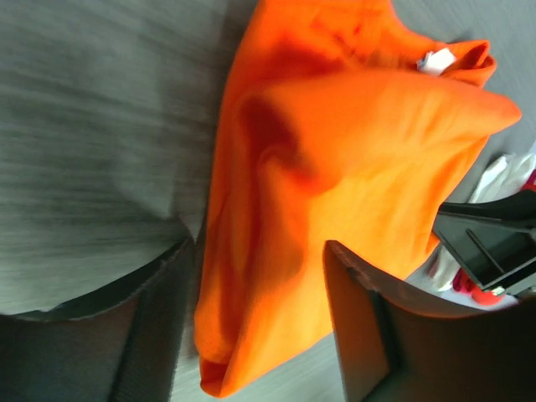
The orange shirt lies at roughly 0.150 meters from the camera.
